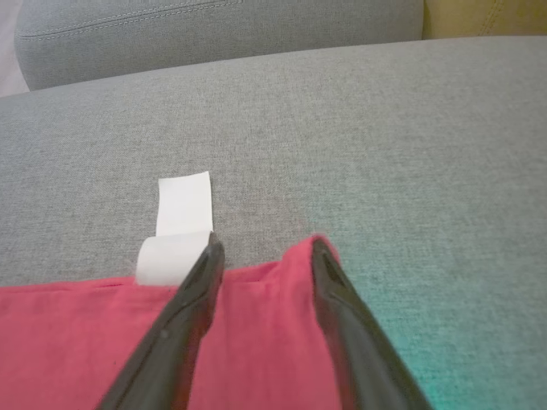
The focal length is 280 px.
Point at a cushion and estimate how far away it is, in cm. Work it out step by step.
Pixel: (85, 40)
Opposite edges: (15, 44), (356, 44)
Size in the image = 356 - 15 = 341 px
Real size ~ 43.1 cm
Distance = focal length * real size / size in the image = 280 * 43.1 / 341 = 35.4 cm
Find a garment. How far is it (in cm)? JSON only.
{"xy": [22, 348], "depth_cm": 10.1}
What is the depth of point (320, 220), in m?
0.121
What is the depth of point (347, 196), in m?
0.126
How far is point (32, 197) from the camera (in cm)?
14.4
